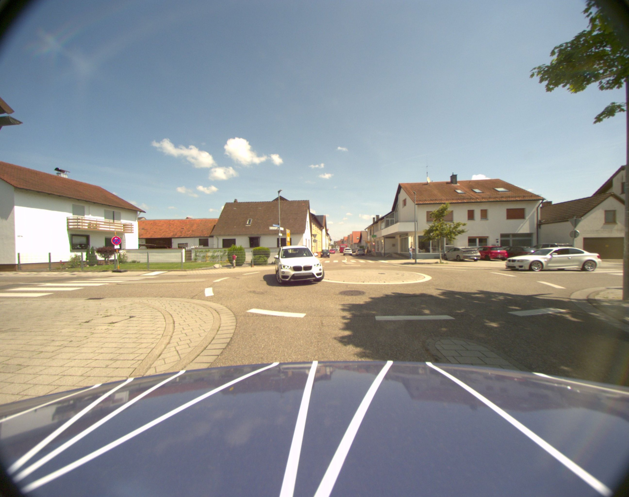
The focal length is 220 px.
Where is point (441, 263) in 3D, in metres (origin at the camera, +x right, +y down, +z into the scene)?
(12.86, 1.26, 22.55)

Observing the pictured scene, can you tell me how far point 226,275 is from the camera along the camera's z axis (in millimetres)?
14455

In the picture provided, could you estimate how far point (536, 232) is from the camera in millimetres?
24905

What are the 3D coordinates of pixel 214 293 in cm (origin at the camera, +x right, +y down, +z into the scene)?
(-388, 161, 845)

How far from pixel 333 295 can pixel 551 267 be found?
1400 centimetres

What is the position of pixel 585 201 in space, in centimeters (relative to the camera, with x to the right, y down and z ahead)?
(2779, -514, 2275)

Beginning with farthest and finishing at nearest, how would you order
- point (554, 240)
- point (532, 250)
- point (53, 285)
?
point (554, 240), point (532, 250), point (53, 285)

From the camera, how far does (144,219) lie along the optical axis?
41644 millimetres

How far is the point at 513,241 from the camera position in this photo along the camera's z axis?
25.7 m

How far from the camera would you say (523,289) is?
341 inches

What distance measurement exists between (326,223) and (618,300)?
204ft

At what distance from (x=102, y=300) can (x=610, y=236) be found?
37844 mm

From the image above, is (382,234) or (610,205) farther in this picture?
(382,234)

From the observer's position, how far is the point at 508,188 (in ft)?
92.4

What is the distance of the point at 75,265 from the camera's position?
18231 mm

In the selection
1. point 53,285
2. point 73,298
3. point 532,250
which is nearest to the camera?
point 73,298

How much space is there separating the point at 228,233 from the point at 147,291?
64.2ft

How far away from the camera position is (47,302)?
7.47 m

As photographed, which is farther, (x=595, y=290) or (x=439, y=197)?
(x=439, y=197)

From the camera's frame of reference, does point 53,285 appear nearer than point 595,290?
No

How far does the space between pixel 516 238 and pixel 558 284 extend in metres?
20.4

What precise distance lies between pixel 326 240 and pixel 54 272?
58824 mm

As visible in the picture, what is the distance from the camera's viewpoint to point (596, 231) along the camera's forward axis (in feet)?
69.0
